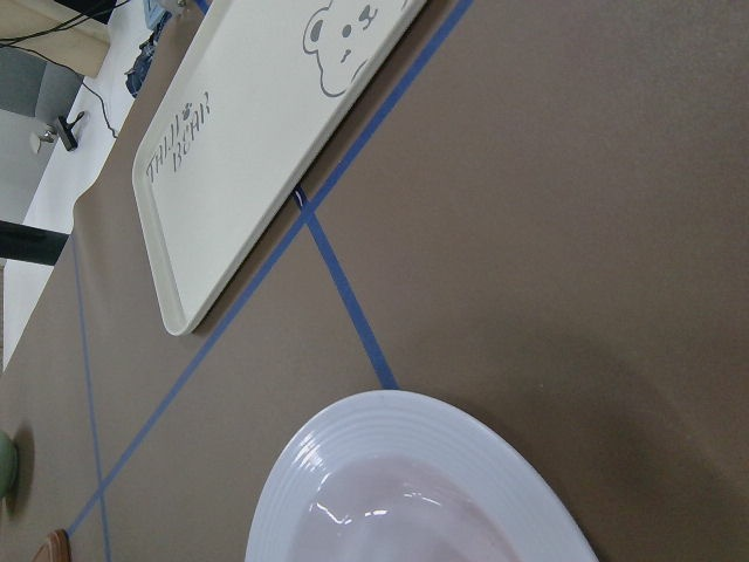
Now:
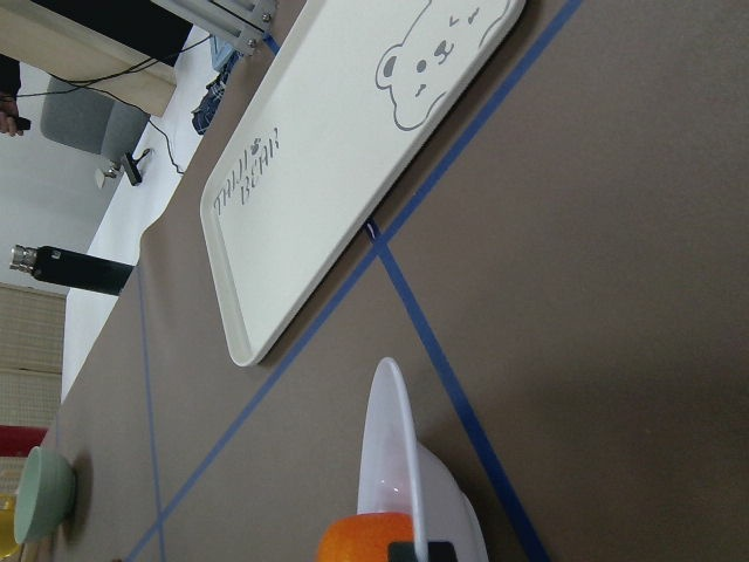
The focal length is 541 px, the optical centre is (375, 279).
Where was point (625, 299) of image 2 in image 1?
[526, 263]
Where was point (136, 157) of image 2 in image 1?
[70, 121]
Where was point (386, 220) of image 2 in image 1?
[313, 188]
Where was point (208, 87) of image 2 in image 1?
[142, 47]
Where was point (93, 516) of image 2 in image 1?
[35, 489]
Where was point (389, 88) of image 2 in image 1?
[315, 53]
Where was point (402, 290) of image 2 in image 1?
[327, 257]
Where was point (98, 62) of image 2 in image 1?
[24, 19]
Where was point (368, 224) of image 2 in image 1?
[296, 191]
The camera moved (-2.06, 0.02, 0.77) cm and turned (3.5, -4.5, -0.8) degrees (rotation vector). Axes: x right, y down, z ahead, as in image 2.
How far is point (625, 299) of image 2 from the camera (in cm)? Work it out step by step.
Match in image 1: (526, 263)
Lens distortion: small
With the camera's turn undone = (526, 263) rotated by (-3.5, 4.5, 0.8) degrees = (573, 299)
Parallax in x = 573 - 625 = -52 px
Pixels from centre = 573 - 375 = 198 px
Depth = (focal length * move right - pixels from centre * move ahead) / parallax = (541 * (-2.06) - 198 * 0.77) / (-52) = (-1114.46 - 152.46) / (-52) = -1266.92 / (-52) = 24.4 cm
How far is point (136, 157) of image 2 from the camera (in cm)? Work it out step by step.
Match in image 1: (70, 121)
Lens distortion: small
With the camera's turn undone = (70, 121) rotated by (-3.5, 4.5, 0.8) degrees = (130, 158)
Parallax in x = 130 - 136 = -6 px, too small to triangulate
Depth by eye ~ 140.8 cm
